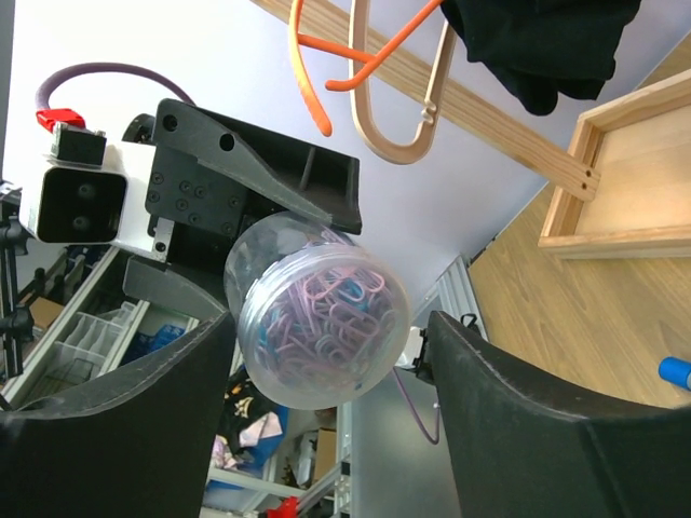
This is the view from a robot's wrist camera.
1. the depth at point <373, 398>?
106.6cm
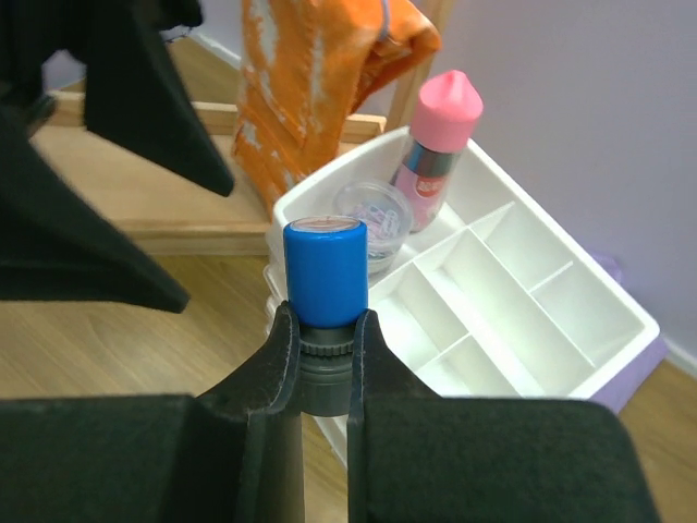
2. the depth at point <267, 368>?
9.4cm
